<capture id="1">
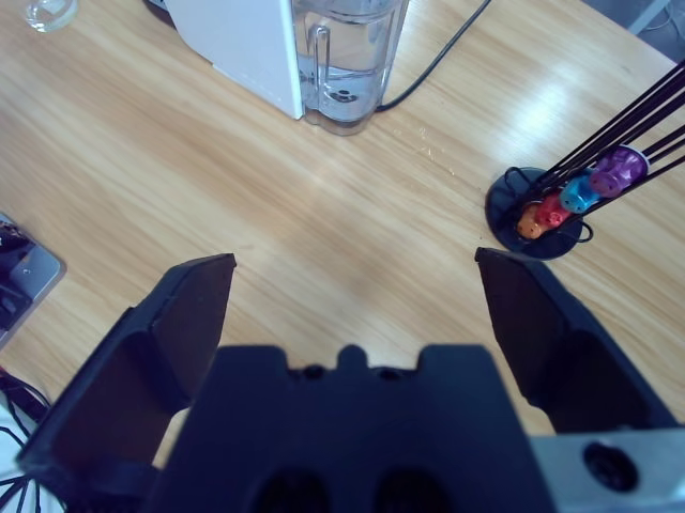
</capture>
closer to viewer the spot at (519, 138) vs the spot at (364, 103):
spot at (364, 103)
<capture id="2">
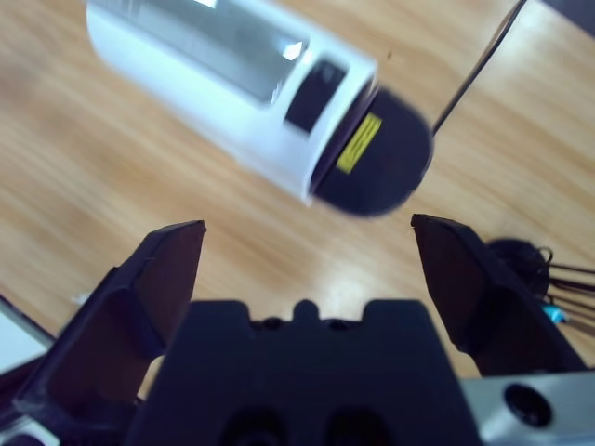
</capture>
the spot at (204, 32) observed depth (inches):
6.6
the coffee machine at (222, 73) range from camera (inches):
6.8
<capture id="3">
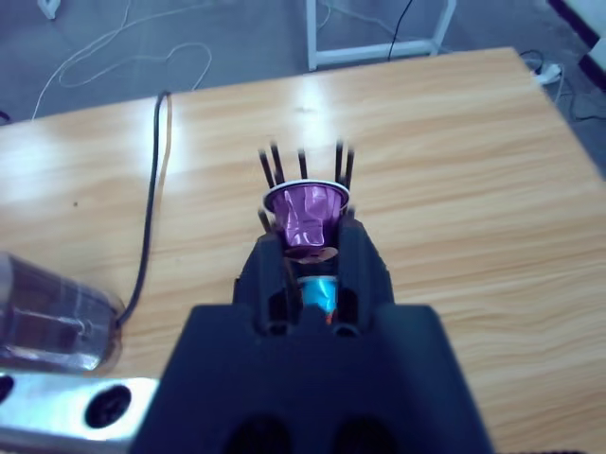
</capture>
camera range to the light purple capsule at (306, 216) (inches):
4.5
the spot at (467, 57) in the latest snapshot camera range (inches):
18.4
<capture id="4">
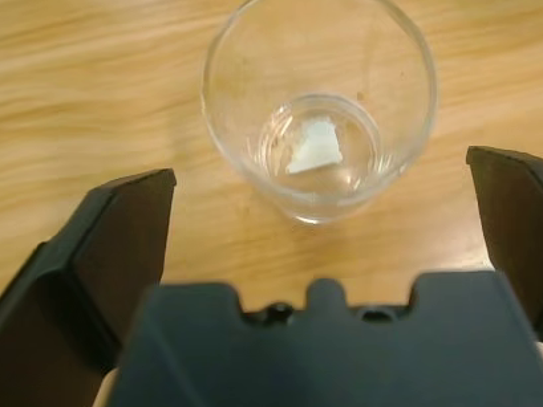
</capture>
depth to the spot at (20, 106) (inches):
8.8
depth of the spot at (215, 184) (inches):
8.0
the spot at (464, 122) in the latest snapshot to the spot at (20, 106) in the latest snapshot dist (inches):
9.1
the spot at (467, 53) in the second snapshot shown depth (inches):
14.6
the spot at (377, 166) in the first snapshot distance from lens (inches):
14.3
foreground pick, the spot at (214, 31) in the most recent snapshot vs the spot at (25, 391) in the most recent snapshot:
spot at (25, 391) in the most recent snapshot
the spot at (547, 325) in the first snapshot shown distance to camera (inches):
3.1
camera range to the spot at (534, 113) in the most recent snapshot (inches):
7.4
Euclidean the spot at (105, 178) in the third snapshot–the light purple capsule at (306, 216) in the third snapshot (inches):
16.0
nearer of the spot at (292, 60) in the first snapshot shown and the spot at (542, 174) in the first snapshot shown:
spot at (292, 60) in the first snapshot shown
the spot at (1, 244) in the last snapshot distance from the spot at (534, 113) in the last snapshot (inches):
10.9
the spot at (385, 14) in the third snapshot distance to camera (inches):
72.2
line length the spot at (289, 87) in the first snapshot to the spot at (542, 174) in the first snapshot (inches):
11.6
